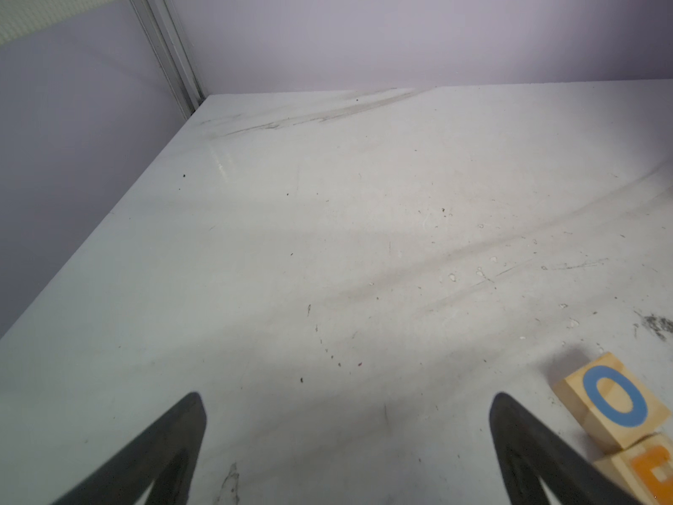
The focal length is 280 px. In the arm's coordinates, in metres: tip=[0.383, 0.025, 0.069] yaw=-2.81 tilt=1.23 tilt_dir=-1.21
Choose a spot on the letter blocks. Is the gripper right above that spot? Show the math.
Letter blocks: pixel (661, 474)
Where the gripper would land: (361, 446)
Offset right in the image ≈ 0.118 m
Offset up in the image ≈ -0.012 m
Image right, in the arm's axes = (cos(yaw), sin(yaw)) = (cos(-2.81), sin(-2.81)) = (-0.946, -0.326)
Image up, in the arm's axes = (-sin(yaw), cos(yaw)) = (0.326, -0.946)
Move = offset right × image right + offset up × image up = 0.118 × (-0.946, -0.326) + (-0.012) × (0.326, -0.946) = (-0.116, -0.027) m
Target = tip + move = (0.383, 0.025) + (-0.116, -0.027) = (0.267, -0.002) m
Length of the move = √((-0.116)² + (-0.027)²) = 0.119 m
Lined up (within 0.02 m)? 0.119 ≥ 0.02, so no
